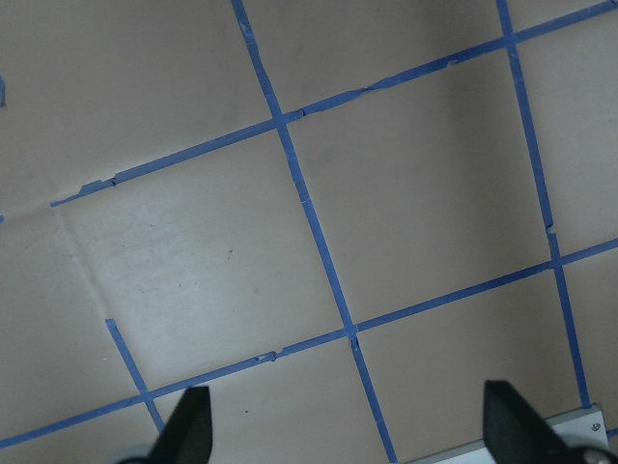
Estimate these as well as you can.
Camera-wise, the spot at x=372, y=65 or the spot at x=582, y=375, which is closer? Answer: It looks like the spot at x=372, y=65 is nearer.
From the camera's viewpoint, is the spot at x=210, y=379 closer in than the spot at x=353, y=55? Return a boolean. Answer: False
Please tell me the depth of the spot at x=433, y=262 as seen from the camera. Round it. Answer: 49 centimetres, roughly.
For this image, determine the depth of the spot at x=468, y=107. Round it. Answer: Maybe 45 centimetres.
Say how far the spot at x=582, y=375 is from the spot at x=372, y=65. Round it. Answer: My estimate is 43 centimetres.
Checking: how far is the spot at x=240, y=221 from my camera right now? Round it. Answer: Close to 47 centimetres.
